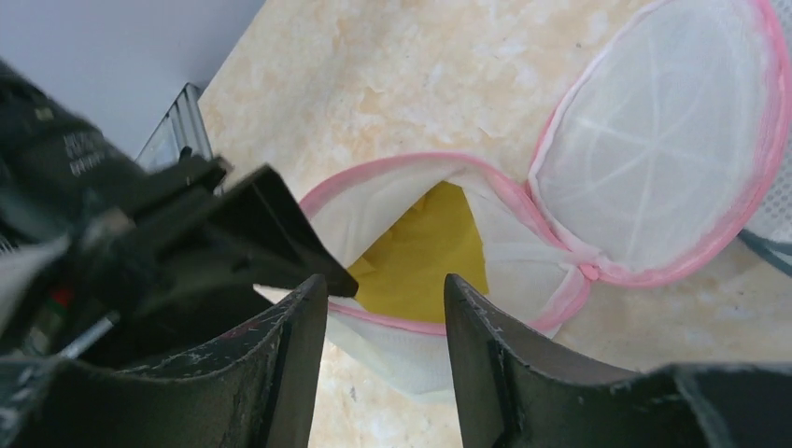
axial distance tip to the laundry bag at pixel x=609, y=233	2.9 inches
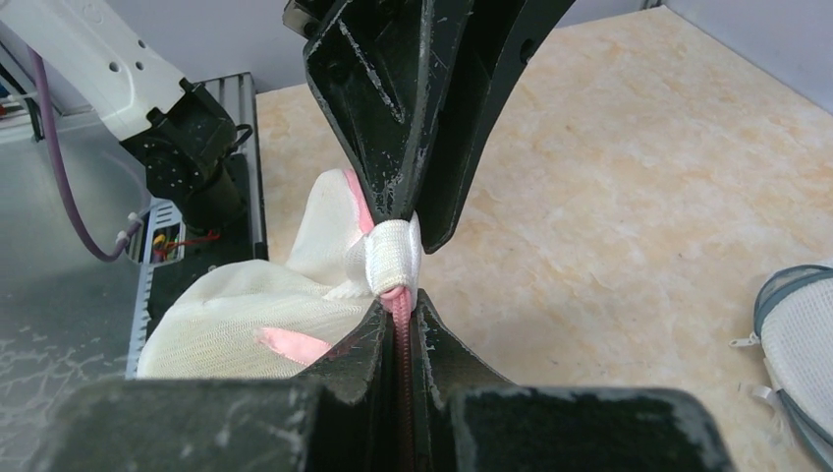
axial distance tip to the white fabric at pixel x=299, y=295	0.3 inches
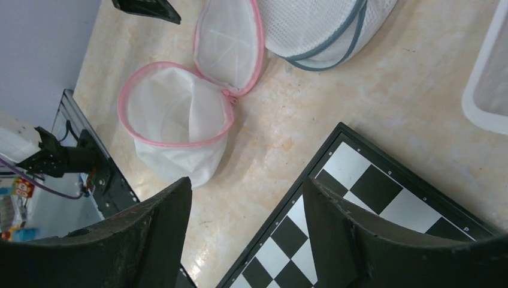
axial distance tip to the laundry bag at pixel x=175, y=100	9.5 inches
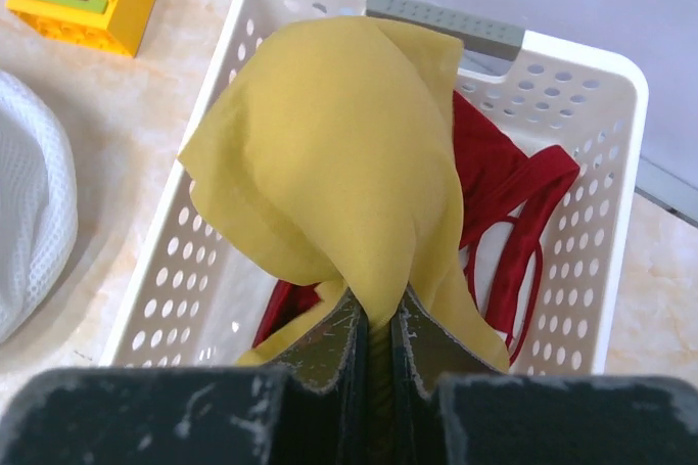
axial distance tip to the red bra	3.8 inches
